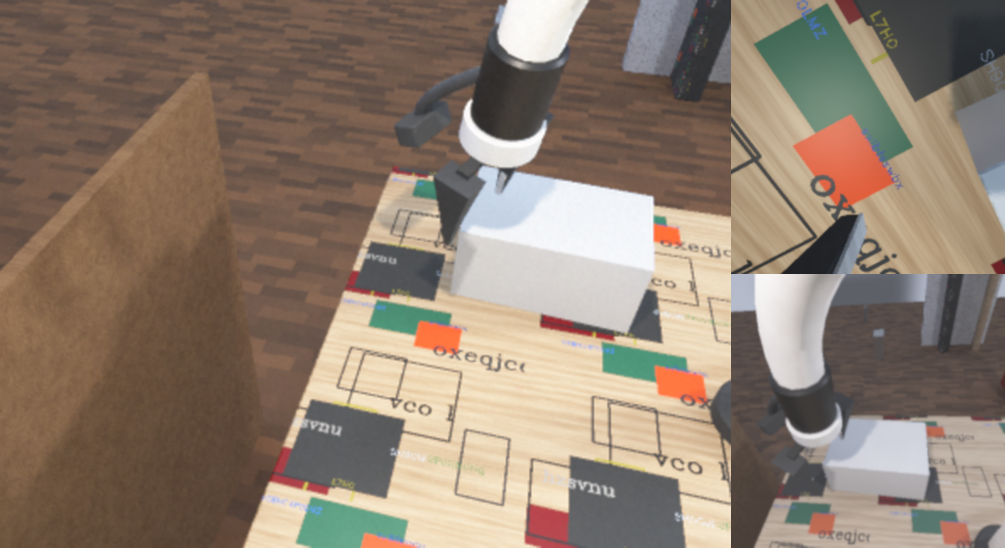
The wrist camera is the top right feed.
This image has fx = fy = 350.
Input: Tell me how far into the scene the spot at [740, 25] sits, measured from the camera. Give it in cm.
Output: 21 cm
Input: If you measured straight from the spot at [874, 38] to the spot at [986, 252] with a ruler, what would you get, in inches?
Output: 6 in
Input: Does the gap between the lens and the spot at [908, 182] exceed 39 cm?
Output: No
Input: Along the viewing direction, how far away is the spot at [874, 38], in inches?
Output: 8 in
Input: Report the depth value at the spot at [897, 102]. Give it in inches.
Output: 8 in
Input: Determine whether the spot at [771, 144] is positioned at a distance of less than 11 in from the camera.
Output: Yes
